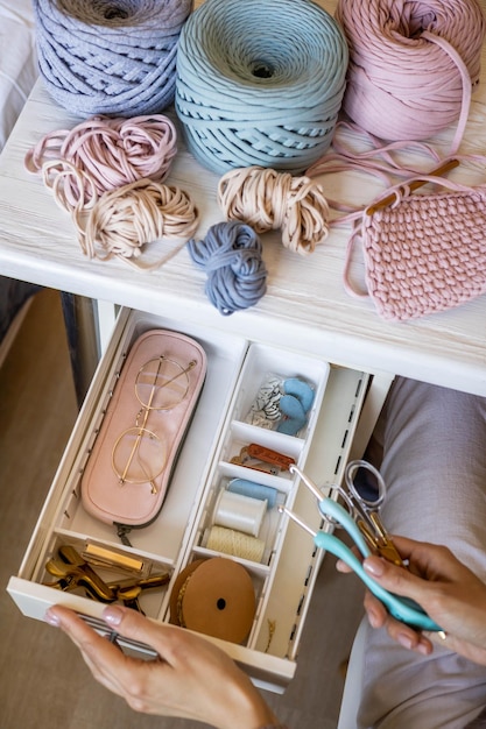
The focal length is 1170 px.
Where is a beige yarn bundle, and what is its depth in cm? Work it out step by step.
Position in the image: (136, 220)
Endpoints: (79, 234), (194, 205)
Size in the image = sqrt((194 - 79)**2 + (234 - 205)**2) = 119 px
Physical size ~ 10.4 cm
Distance from the camera = focal length * physical size / size in the image = 1170 * 10.4 / 119 = 102.3 cm
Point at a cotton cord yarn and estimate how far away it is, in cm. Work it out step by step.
Position in the image: (104, 155)
Endpoints: (28, 169), (176, 140)
Size in the image = sqrt((176 - 28)**2 + (169 - 140)**2) = 151 px
Physical size ~ 13.5 cm
Distance from the camera = focal length * physical size / size in the image = 1170 * 13.5 / 151 = 104.6 cm
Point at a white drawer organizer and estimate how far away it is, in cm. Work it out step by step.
Position in the image: (204, 492)
Endpoints: (92, 621), (326, 366)
Size in the image = sqrt((326 - 92)**2 + (621 - 366)**2) = 346 px
Physical size ~ 34.4 cm
Distance from the camera = focal length * physical size / size in the image = 1170 * 34.4 / 346 = 116.3 cm
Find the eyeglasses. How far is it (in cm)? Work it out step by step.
Position in the image: (141, 439)
Endpoints: (129, 482), (170, 359)
Size in the image = sqrt((170 - 129)**2 + (482 - 359)**2) = 130 px
Physical size ~ 13.3 cm
Distance from the camera = focal length * physical size / size in the image = 1170 * 13.3 / 130 = 119.7 cm
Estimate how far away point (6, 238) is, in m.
1.047
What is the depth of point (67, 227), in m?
1.054
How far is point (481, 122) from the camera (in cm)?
114.4
